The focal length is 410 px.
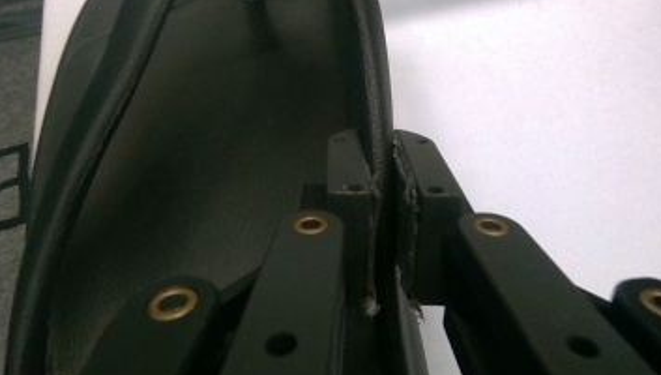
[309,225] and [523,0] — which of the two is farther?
[523,0]

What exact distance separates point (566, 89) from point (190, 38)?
15.8cm

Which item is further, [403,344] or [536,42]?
[536,42]

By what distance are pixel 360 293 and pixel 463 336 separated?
23 millimetres

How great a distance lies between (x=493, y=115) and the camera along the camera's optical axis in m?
0.158

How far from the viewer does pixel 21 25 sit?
1.043 m

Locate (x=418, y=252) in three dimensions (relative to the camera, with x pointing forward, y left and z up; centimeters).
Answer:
(8.3, -1.8, -1.3)

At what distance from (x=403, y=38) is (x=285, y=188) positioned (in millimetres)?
93

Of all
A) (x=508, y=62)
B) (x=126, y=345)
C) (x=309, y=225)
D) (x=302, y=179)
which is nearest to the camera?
(x=126, y=345)

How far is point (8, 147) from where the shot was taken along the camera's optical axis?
901 mm

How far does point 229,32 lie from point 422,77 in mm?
82

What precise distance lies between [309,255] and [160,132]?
10.5cm

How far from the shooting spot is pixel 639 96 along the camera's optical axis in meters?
0.160

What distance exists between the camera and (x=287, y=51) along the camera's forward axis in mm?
160

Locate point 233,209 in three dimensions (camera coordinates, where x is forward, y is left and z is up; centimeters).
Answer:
(12.9, 3.0, -0.7)

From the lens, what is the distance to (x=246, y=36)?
0.542 feet

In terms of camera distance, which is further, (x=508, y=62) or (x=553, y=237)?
(x=508, y=62)

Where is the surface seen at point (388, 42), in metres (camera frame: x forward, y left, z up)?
(0.176, -0.026, 0.064)

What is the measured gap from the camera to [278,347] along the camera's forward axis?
5.4 cm

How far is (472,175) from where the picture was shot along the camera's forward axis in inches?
5.80

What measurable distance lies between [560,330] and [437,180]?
3.9 cm

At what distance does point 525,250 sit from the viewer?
0.068 m

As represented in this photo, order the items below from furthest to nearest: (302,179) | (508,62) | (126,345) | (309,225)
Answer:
(508,62) → (302,179) → (309,225) → (126,345)
